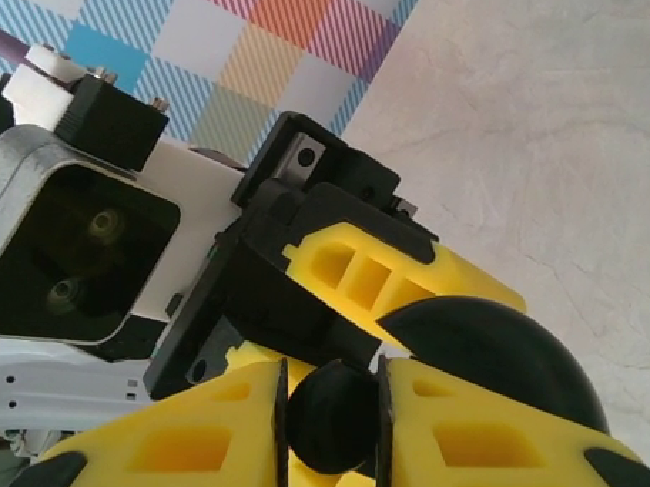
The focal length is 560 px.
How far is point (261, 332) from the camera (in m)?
0.154
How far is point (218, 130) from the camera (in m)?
0.734
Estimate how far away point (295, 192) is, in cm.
14.9
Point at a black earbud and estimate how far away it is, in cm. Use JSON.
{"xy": [331, 415], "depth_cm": 8.2}
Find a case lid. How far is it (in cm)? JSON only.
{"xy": [488, 359], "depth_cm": 9.0}
